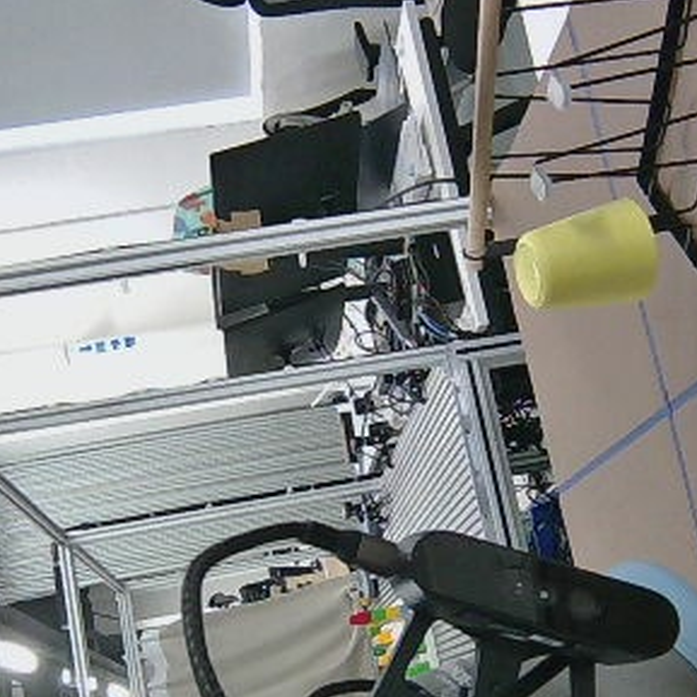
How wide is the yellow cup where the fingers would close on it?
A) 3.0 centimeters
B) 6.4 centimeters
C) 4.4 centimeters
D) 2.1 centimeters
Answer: B
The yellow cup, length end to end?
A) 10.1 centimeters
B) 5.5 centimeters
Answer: A
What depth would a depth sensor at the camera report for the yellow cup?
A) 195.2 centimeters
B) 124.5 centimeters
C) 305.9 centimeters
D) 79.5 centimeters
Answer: D
